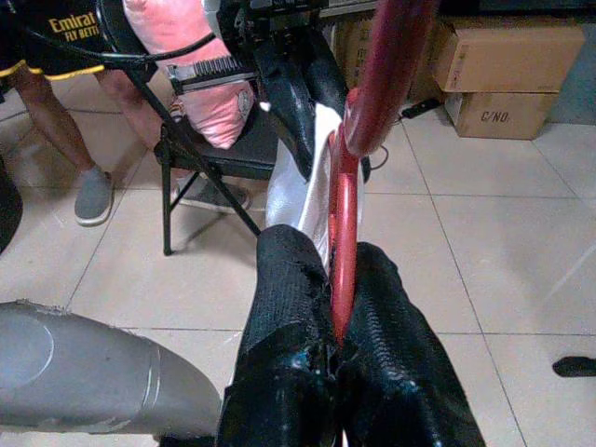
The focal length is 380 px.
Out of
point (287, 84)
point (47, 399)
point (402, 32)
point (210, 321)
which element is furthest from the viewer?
point (210, 321)

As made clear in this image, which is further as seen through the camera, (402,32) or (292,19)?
(292,19)

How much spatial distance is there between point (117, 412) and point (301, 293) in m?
0.32

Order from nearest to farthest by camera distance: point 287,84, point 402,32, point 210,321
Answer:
point 402,32 < point 287,84 < point 210,321

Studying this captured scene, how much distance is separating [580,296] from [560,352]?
0.651ft

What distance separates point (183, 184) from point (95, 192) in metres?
0.36

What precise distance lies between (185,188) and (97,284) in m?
0.37

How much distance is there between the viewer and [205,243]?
115.6 cm

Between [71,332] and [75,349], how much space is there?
0.53 inches

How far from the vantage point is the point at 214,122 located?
0.86 metres

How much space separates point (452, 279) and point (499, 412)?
34.4cm

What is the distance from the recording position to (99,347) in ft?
1.01

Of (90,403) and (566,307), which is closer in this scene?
(90,403)

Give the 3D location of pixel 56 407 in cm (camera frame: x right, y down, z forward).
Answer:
(-17.7, 13.7, 27.3)

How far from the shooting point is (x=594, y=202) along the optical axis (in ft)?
4.21

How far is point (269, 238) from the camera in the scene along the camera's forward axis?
0.09 metres

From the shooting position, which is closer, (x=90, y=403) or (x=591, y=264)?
(x=90, y=403)

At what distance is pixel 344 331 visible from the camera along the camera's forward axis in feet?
0.21

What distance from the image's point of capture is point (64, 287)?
3.432 ft

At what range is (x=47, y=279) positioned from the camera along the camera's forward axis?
3.491 ft

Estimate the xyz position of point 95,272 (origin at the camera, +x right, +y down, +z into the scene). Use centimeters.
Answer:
(-59.2, 15.3, 108.5)

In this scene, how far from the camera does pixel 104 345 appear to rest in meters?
0.31

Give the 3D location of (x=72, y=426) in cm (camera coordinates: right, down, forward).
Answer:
(-17.8, 16.2, 29.3)
